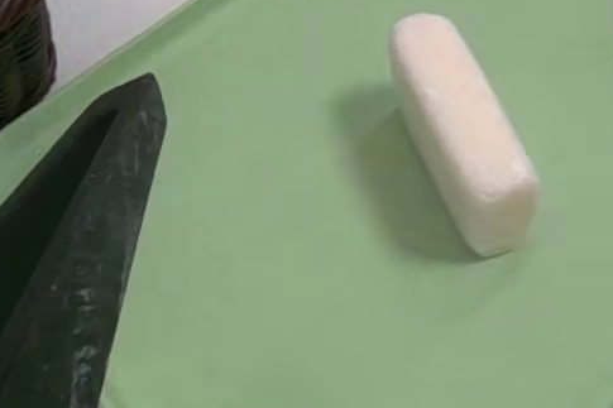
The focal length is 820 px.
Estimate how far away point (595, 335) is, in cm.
31.1
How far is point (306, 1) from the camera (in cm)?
40.0
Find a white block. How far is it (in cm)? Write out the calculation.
Location: (458, 123)
Endpoints: (404, 19), (519, 243)
Size in the image = sqrt((519 - 404)**2 + (243 - 19)**2) = 252 px
Physical size ~ 9.7 cm
Depth = focal length * physical size / size in the image = 820 * 9.7 / 252 = 31.6 cm
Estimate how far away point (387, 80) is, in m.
0.375
